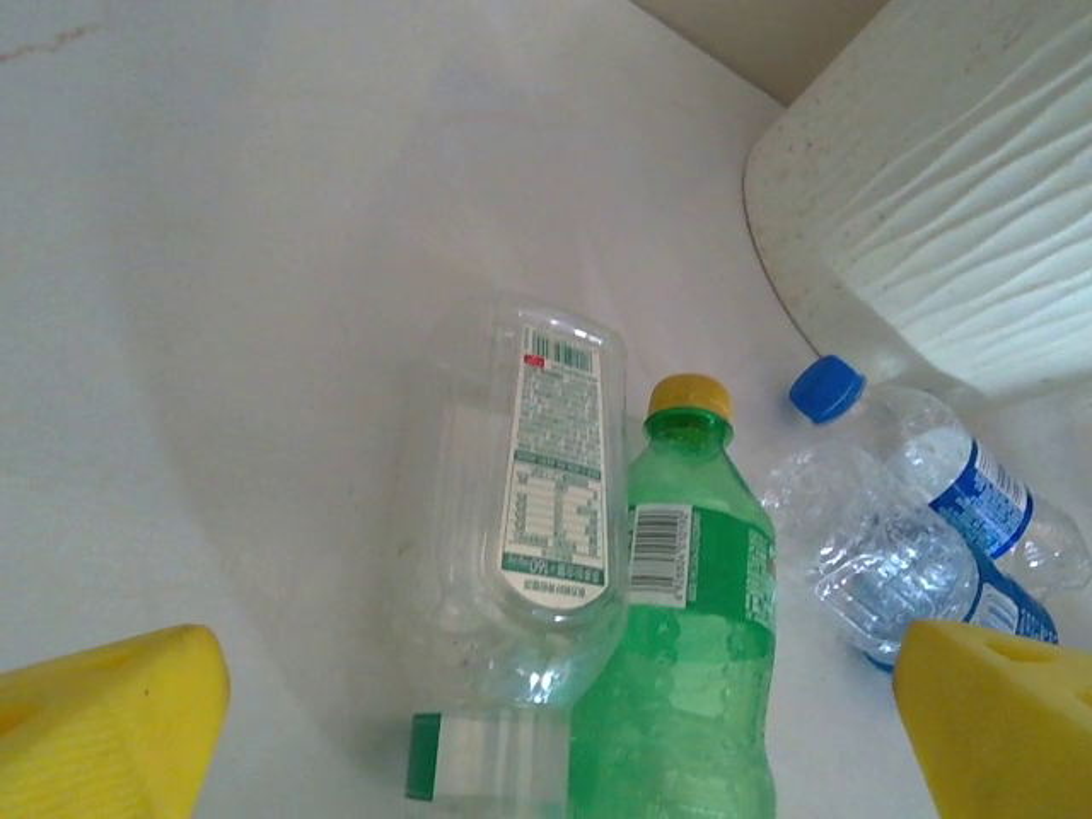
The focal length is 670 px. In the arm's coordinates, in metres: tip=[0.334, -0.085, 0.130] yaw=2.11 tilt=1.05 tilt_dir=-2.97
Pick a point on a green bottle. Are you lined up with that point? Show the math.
Green bottle: at (693, 649)
Spot straight below the gripper: (332, 712)
Gap right in the picture ≈ 0.080 m
Gap up in the picture ≈ 0.015 m
Picture right, in the arm's axes = (cos(yaw), sin(yaw)) = (cos(2.11), sin(2.11)) = (-0.513, 0.858)
Picture up, in the arm's axes = (-sin(yaw), cos(yaw)) = (-0.858, -0.513)
Move = gap right · picture right + gap up · picture up = 0.080 · (-0.513, 0.858) + 0.015 · (-0.858, -0.513) = (-0.054, 0.061) m
New position = tip + move = (0.334, -0.085) + (-0.054, 0.061) = (0.280, -0.024) m
Distance to move = √((-0.054)² + 0.061²) = 0.081 m
Lined up (within 0.02 m)? 0.081 ≥ 0.02, so no
